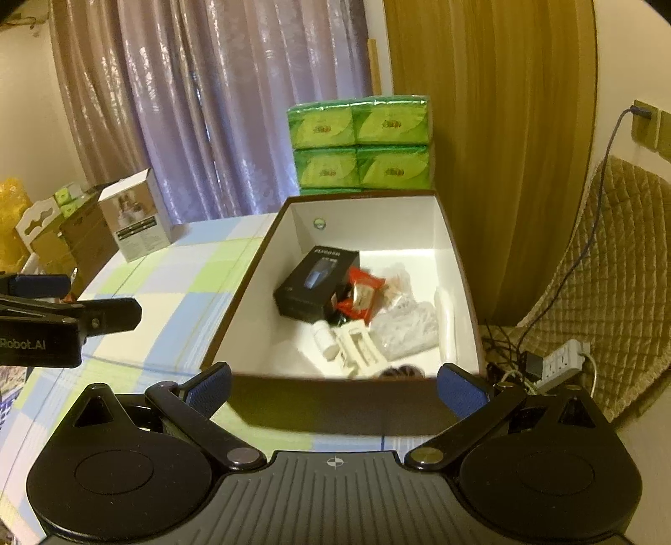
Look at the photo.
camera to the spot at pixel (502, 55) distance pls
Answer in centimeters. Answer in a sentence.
The distance between the lens and the spot at pixel (502, 55) is 43.6 centimetres.
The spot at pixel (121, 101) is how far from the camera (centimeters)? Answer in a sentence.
The camera is separated from the spot at pixel (121, 101) by 116.5 centimetres.
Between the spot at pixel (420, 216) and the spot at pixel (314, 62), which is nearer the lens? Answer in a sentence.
In the comparison between the spot at pixel (314, 62) and the spot at pixel (420, 216), the closer to the camera is the spot at pixel (420, 216).
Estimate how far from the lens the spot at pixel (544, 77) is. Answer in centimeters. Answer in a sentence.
Seen from the camera, the spot at pixel (544, 77) lies at a depth of 44.5 centimetres.
